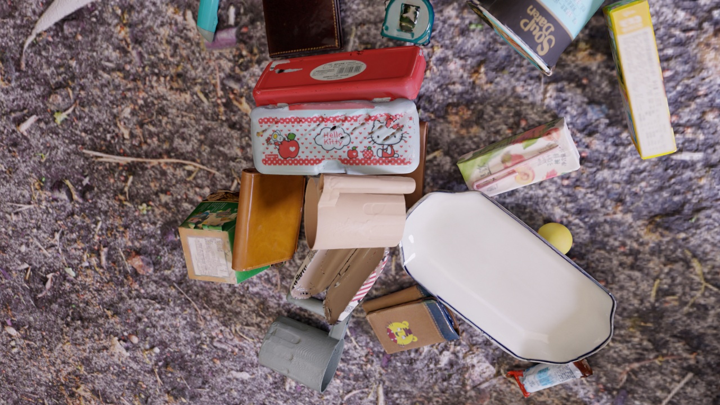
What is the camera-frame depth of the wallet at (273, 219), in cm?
67.3
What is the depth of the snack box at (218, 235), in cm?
71.7
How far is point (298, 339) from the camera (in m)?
0.721
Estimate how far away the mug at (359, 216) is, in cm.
58.9
